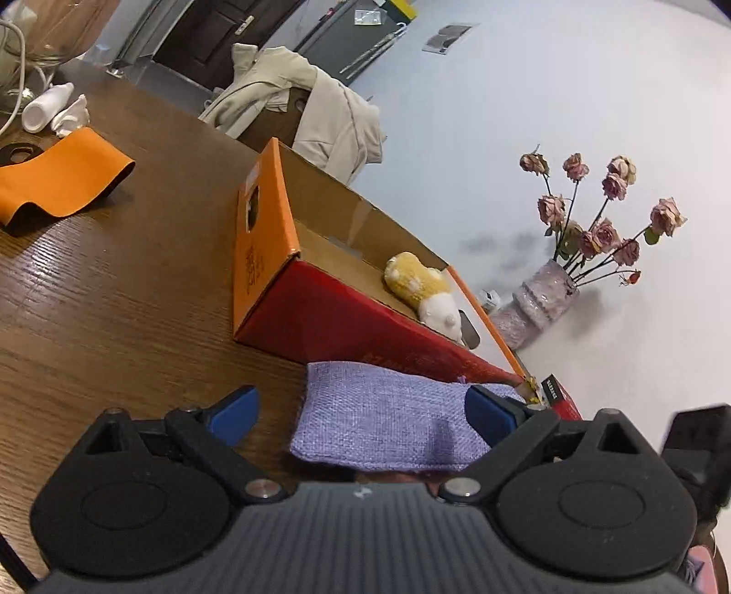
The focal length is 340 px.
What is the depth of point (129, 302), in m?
0.155
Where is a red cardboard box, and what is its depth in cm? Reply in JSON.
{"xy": [315, 246], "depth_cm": 38.9}
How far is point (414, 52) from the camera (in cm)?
193.6
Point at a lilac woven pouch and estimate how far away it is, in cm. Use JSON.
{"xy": [366, 417], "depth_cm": 16.4}
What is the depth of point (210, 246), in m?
0.244
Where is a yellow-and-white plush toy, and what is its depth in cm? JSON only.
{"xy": [422, 287], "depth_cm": 44.6}
